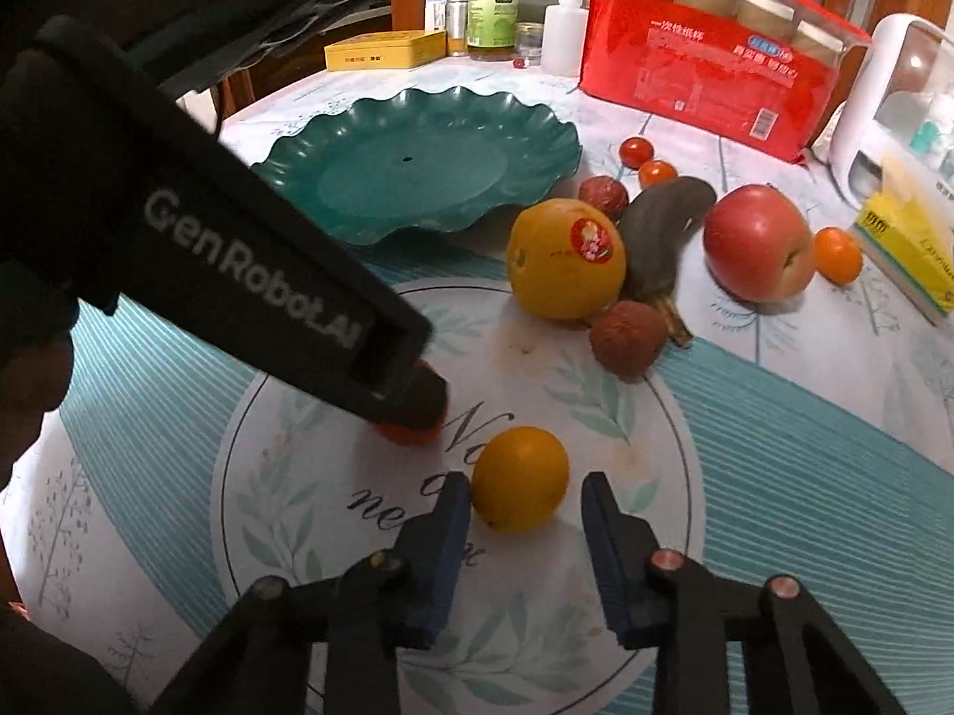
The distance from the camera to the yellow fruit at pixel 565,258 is 15.0 cm.
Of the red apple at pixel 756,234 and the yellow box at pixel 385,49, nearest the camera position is the red apple.
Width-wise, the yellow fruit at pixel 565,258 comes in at 5.2 cm.
